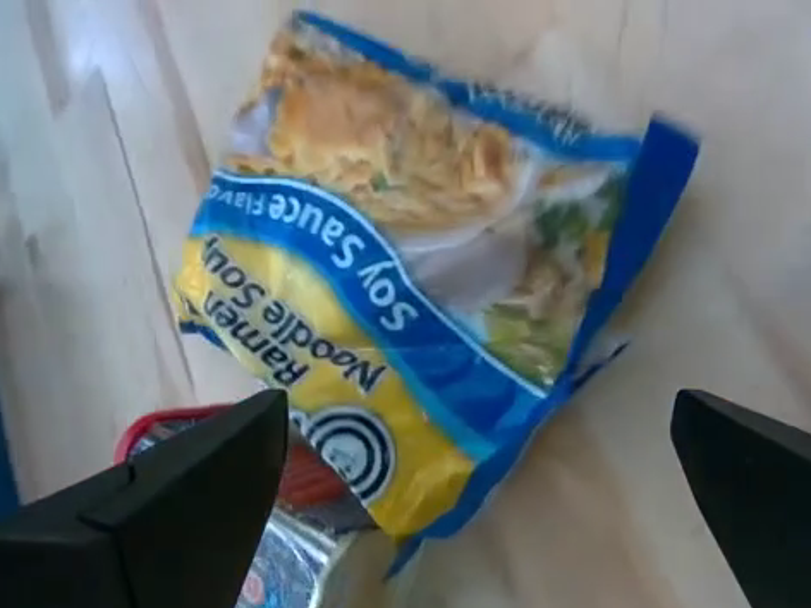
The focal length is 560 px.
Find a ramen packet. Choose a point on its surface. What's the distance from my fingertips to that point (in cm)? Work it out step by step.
Where the fingertips would meet: pixel (486, 412), depth ~ 11.0 cm
Ramen packet: pixel (426, 224), depth ~ 13.5 cm
Forward = object depth - fingertip depth = 13.5 - 11.0 = 2.5 cm
Right of the fingertips ~ -1.2 cm
Down from the fingertips ~ -4.1 cm
Total distance = sqrt(forward**2 + right**2 + down**2) = sqrt(2.5**2 + (-1.2)**2 + (-4.1)**2) = 4.9 cm
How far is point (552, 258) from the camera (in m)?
0.12
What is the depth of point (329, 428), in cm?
12.9
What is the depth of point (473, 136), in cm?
13.9
